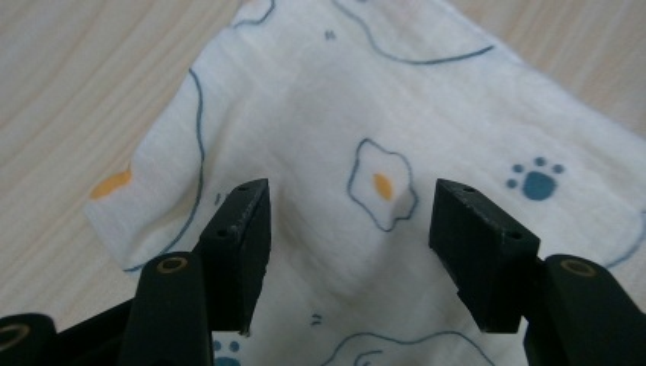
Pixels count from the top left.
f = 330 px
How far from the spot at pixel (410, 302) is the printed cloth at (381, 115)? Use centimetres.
6.7 cm

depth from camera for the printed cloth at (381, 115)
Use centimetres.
12.3 cm

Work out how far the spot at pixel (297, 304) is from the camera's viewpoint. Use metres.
0.114 m

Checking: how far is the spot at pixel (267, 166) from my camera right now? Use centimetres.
10.6 cm

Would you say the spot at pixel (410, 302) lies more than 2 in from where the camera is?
Yes

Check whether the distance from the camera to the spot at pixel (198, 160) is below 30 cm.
Yes

